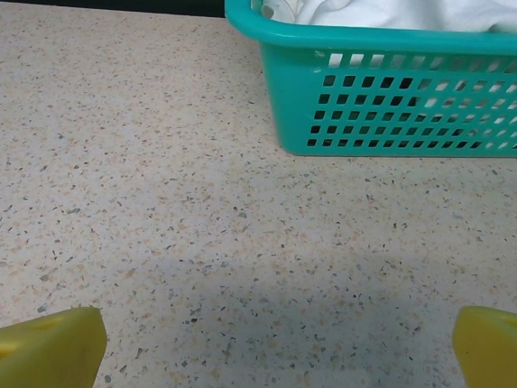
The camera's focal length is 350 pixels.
How far should you strafe to line up with the cloth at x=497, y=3? Measure in metres. Round it. -> Right 0.11 metres
Determine if the end effector, advanced 0.19 metres along its pointing direction, would still be short of the cloth. -> No
